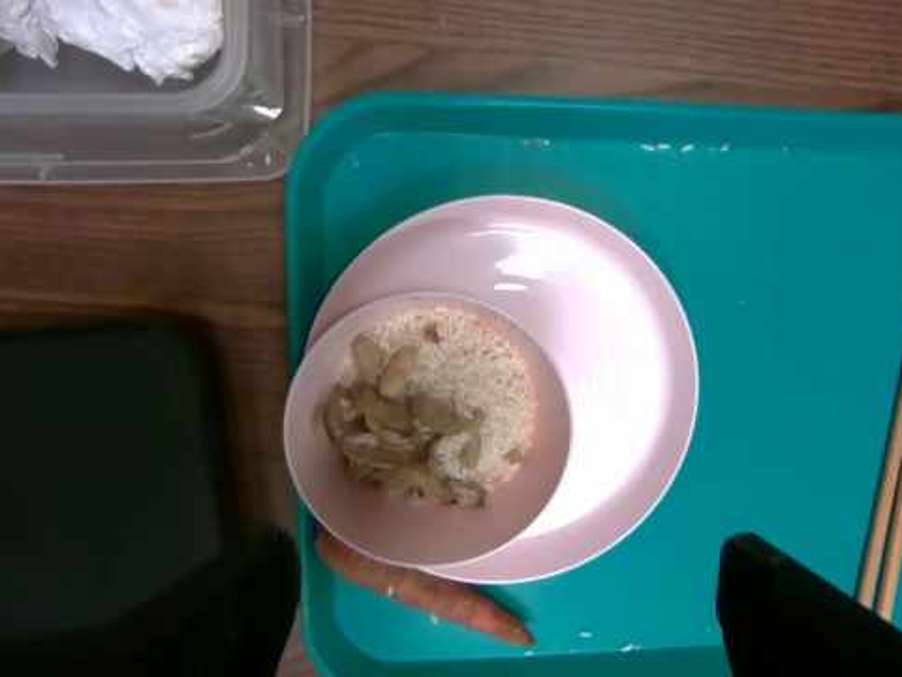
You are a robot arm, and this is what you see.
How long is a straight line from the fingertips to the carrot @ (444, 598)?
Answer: 22.5 centimetres
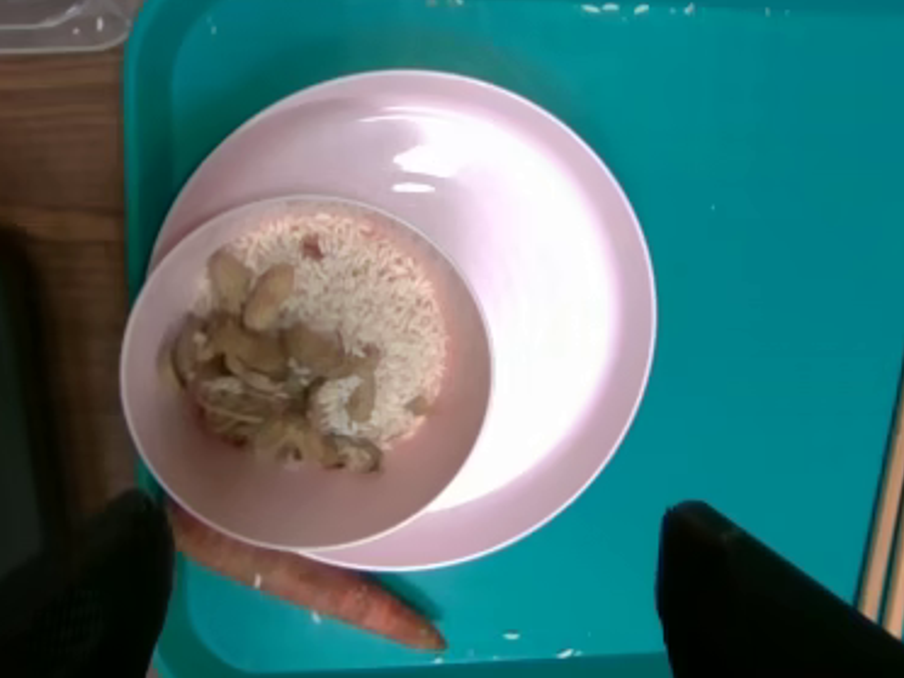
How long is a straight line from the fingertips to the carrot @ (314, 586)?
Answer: 22.3 centimetres
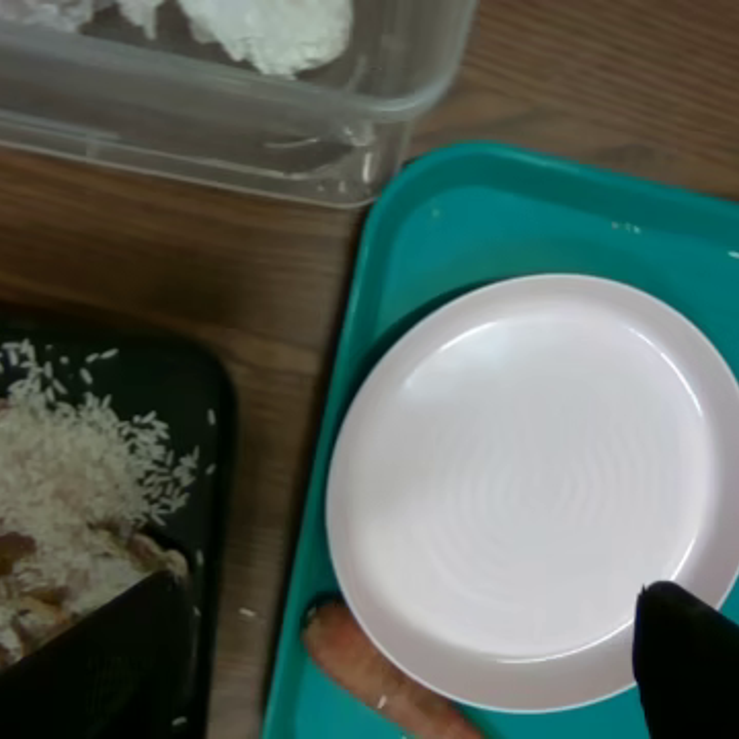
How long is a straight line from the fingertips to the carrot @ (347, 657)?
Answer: 19.2 centimetres
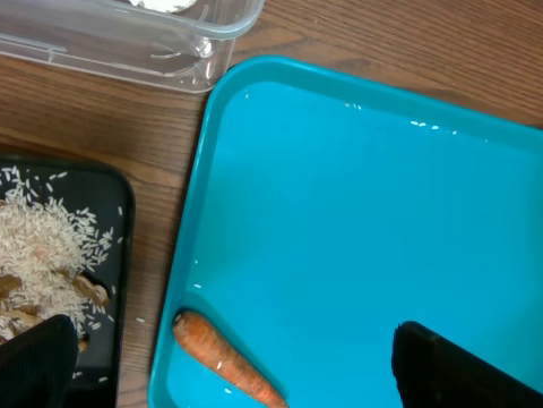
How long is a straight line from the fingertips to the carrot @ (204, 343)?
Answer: 18.3 centimetres
